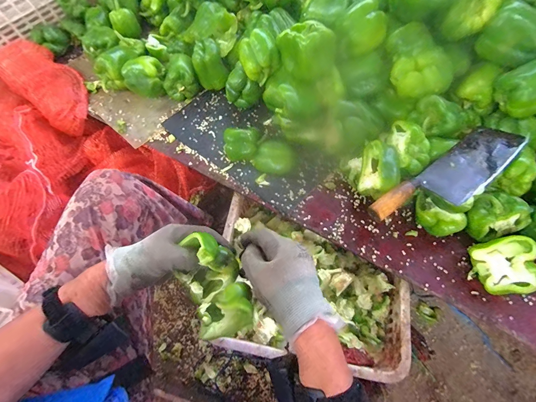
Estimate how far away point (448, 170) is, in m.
0.463
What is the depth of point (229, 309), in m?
0.296
